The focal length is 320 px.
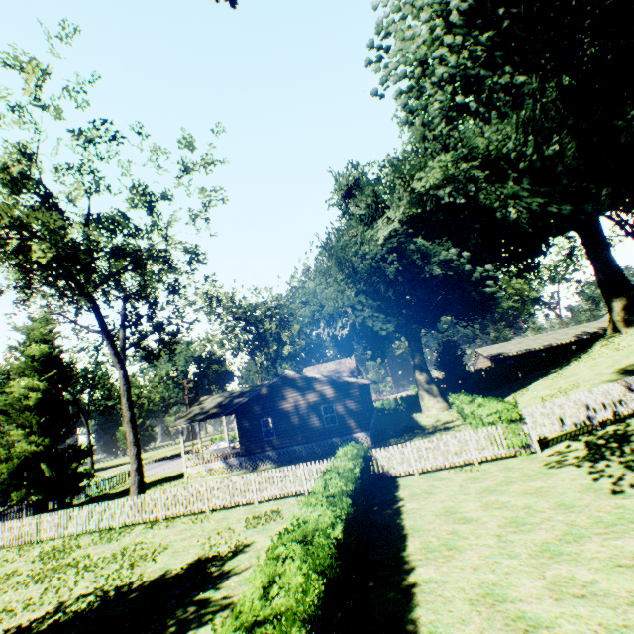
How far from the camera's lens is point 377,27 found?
11086 mm

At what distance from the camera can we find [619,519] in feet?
23.7

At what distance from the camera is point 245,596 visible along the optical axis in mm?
4324

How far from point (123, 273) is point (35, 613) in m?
16.0

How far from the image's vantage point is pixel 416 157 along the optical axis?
25.8 m

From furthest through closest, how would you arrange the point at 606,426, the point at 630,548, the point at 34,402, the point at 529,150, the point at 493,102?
the point at 34,402
the point at 529,150
the point at 606,426
the point at 493,102
the point at 630,548

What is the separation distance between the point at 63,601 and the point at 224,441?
109 ft

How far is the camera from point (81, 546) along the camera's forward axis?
1439 centimetres

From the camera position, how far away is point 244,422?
25406 millimetres

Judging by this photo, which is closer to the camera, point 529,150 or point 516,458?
point 516,458

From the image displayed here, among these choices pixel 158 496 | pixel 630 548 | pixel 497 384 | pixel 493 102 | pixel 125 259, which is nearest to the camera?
pixel 630 548

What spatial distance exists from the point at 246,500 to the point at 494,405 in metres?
12.7

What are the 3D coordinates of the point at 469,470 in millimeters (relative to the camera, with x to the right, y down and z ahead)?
(6240, 6280, 13008)

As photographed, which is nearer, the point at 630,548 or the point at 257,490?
the point at 630,548

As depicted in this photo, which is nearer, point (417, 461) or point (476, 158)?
point (417, 461)

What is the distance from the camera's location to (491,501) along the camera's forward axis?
9.62 meters

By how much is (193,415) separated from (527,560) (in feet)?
84.6

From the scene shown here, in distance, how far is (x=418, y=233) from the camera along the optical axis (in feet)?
85.0

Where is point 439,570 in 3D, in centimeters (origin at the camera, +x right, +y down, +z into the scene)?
(265, 548, 687)

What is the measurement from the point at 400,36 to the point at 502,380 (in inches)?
1795

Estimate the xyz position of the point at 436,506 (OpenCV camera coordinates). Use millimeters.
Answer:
(3824, 6078, 10156)

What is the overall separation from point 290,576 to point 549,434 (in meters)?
14.9

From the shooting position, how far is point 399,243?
2578cm
